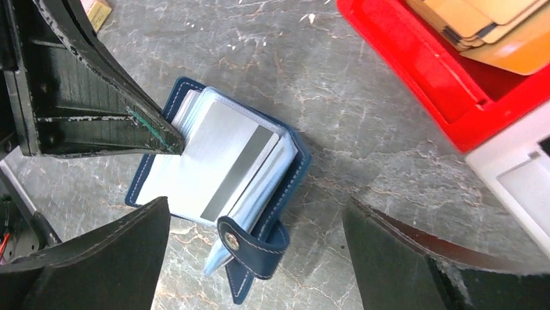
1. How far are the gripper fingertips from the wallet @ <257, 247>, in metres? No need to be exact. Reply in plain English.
0.03m.
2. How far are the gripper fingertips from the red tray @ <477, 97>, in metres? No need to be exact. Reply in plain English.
0.11m.
